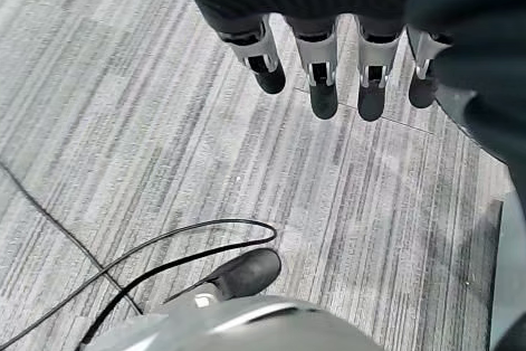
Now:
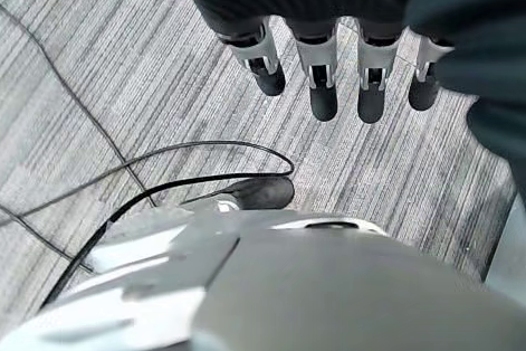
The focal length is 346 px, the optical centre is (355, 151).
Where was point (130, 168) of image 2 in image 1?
[108, 274]
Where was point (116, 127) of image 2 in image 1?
[90, 235]
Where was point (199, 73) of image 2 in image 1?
[168, 163]
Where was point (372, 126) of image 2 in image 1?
[348, 179]
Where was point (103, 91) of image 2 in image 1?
[73, 201]
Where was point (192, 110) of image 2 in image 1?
[166, 201]
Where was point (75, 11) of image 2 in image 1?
[38, 129]
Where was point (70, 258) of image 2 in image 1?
out of view
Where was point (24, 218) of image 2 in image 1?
out of view
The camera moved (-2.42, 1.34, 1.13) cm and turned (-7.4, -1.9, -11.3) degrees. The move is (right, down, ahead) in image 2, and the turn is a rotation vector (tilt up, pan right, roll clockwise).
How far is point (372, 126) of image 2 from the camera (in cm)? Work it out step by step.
Same point in image 1: (348, 179)
Lens distortion: small
Without the rotation = (348, 179) rotated by (7.4, 1.9, 11.3) degrees = (358, 134)
Disparity in x = 358 - 372 = -14 px
Pixels from centre = 358 - 355 = 3 px
Depth = (focal length * move right - pixels from centre * move ahead) / disparity = (346 * (-2.42) - 3 * 1.13) / (-14) = (-837.32 - 3.39) / (-14) = -840.71 / (-14) = 60.1 cm
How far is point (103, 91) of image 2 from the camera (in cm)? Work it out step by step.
Same point in image 1: (73, 201)
Lens distortion: small
Without the rotation = (73, 201) rotated by (7.4, 1.9, 11.3) degrees = (92, 102)
Disparity in x = 92 - 103 = -11 px
Pixels from centre = 92 - 355 = -263 px
Depth = (focal length * move right - pixels from centre * move ahead) / disparity = (346 * (-2.42) - (-263) * 1.13) / (-11) = (-837.32 - (-297.19)) / (-11) = -540.13 / (-11) = 49.1 cm
